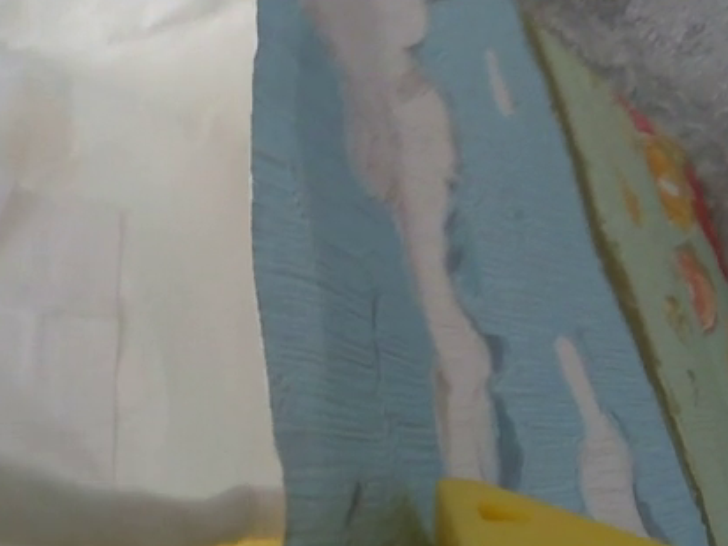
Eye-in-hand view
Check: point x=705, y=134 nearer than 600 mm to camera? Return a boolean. true
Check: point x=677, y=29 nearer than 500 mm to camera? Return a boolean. true
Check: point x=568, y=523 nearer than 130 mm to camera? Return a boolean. true
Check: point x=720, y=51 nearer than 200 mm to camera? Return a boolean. false
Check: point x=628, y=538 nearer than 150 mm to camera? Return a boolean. true
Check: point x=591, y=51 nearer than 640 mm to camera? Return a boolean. true
